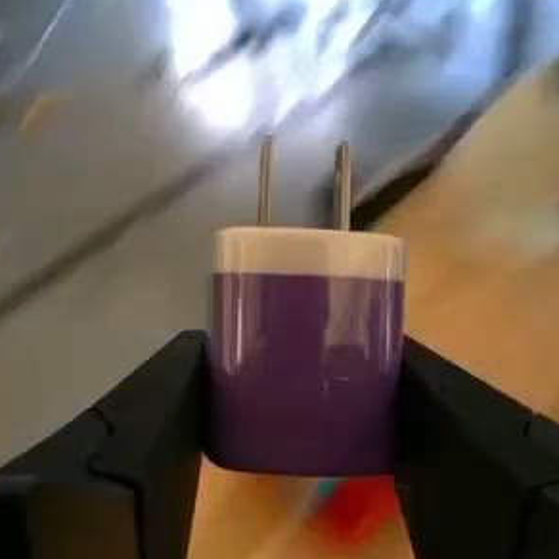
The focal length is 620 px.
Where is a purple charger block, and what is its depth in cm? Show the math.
Location: (309, 284)
Opposite edges: (300, 473), (311, 230)
Size in the image = √((311 − 300)² + (473 − 230)²) = 243 px
True size ≈ 3.4 cm
Distance = focal length × true size ÷ size in the image = 620 × 3.4 ÷ 243 = 8.7 cm
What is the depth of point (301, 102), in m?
2.64
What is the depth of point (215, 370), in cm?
9.1
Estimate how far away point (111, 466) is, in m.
0.06
